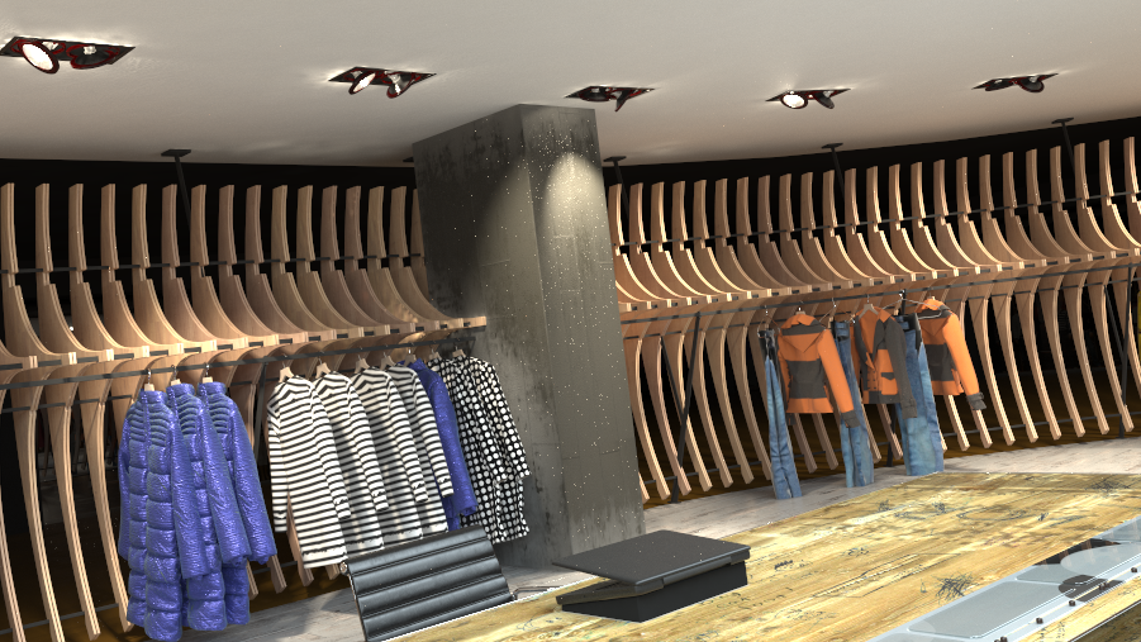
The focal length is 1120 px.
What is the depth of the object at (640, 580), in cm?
246.4
